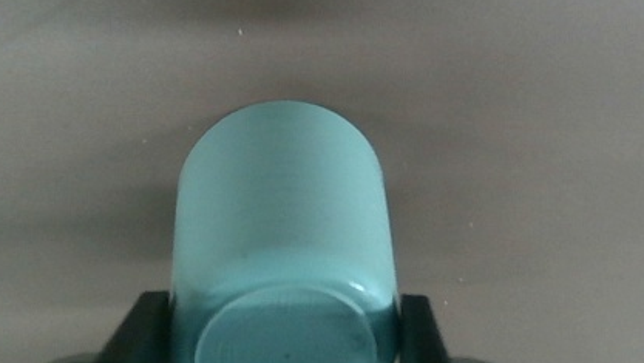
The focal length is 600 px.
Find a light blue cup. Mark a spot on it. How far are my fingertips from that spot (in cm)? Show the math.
Where the fingertips would meet: at (288, 325), depth ≈ 16.4 cm
Light blue cup: at (284, 278), depth ≈ 13.8 cm
Forward = object depth − fingertip depth = 13.8 − 16.4 = -2.6 cm
Right of the fingertips ≈ 0.1 cm
Down from the fingertips ≈ -2.0 cm
Distance = √(forward² + right² + down²) = √((-2.6)² + 0.1² + (-2.0)²) = 3.3 cm
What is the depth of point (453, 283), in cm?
23.6
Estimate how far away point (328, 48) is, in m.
0.200
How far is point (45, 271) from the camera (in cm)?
21.8
